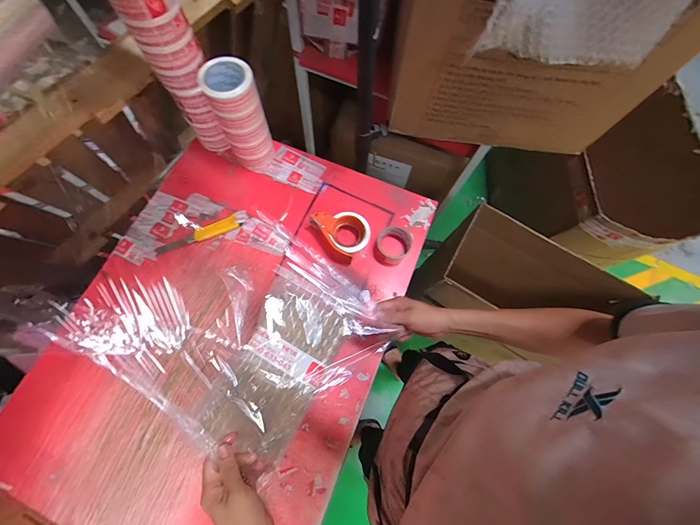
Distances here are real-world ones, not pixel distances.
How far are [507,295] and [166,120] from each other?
4.818 ft

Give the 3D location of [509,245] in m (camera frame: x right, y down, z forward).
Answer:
(0.574, -0.062, 1.063)

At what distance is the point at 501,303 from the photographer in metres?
1.378

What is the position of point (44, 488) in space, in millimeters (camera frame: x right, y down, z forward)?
(-598, 442, 577)

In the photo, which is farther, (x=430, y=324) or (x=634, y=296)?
(x=634, y=296)

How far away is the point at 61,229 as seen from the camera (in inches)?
39.22

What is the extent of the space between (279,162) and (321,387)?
597 millimetres

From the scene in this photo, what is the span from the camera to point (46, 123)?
609mm

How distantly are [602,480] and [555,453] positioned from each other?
3.6 centimetres

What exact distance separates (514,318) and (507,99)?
0.556 meters

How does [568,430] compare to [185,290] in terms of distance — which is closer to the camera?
[568,430]

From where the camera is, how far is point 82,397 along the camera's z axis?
0.633m

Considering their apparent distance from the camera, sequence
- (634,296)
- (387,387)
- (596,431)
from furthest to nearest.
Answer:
(387,387), (634,296), (596,431)

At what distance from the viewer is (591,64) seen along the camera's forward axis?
57.3cm

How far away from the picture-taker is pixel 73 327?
1.237 ft

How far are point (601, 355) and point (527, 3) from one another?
0.526 meters

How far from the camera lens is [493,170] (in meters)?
1.373

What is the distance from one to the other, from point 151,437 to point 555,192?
1495 mm

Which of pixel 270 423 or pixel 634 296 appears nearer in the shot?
pixel 270 423

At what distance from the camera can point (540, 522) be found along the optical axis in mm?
205

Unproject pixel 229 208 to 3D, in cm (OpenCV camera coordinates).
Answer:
(-31.8, -14.2, 78.0)

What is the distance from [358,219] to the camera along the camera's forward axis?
2.387 feet

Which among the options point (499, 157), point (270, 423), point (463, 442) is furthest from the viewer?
point (499, 157)
